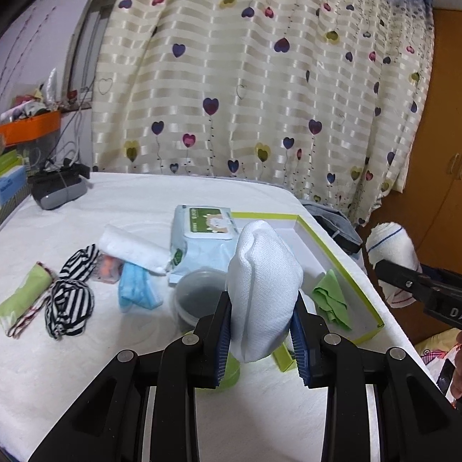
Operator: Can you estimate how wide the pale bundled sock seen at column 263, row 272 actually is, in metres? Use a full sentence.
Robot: The pale bundled sock seen at column 263, row 272 has a width of 0.035 metres.
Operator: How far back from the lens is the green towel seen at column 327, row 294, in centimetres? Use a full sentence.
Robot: The green towel seen at column 327, row 294 sits 28.8 centimetres from the camera.
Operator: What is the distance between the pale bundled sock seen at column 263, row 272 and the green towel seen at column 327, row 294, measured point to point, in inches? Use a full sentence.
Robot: The 3D distance between the pale bundled sock seen at column 263, row 272 and the green towel seen at column 327, row 294 comes to 8.8 inches.
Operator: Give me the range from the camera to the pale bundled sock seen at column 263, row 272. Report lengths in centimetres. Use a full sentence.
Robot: The pale bundled sock seen at column 263, row 272 has a depth from the camera of 9.6 centimetres.
